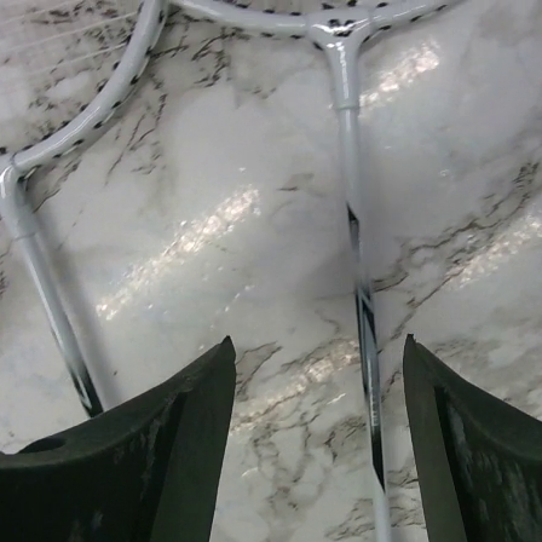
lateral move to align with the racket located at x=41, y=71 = 104 mm to the left
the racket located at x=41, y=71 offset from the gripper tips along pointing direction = 96 mm
